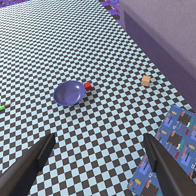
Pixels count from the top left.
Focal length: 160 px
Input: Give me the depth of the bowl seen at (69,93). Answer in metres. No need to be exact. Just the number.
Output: 0.52
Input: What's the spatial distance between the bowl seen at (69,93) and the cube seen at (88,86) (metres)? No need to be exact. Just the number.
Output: 0.07
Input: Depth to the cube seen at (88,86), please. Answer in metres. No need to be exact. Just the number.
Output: 0.51
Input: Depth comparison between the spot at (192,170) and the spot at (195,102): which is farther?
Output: spot at (195,102)
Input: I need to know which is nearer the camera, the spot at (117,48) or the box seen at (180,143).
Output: box seen at (180,143)
